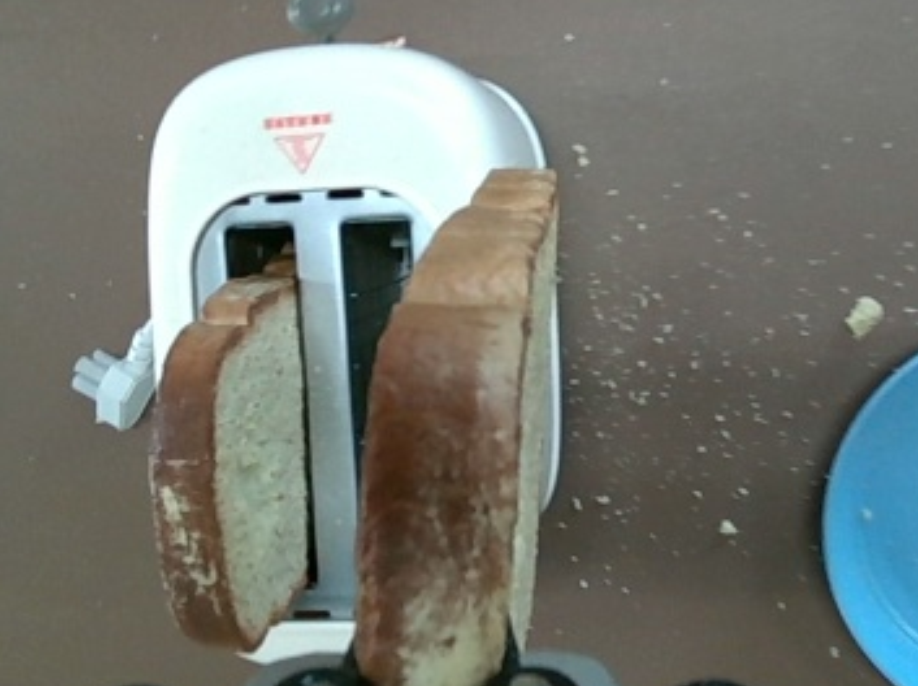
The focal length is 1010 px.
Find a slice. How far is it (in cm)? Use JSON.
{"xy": [227, 453], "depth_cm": 28.9}
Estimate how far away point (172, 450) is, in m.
0.277
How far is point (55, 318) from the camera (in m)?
0.530
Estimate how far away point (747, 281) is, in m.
0.488
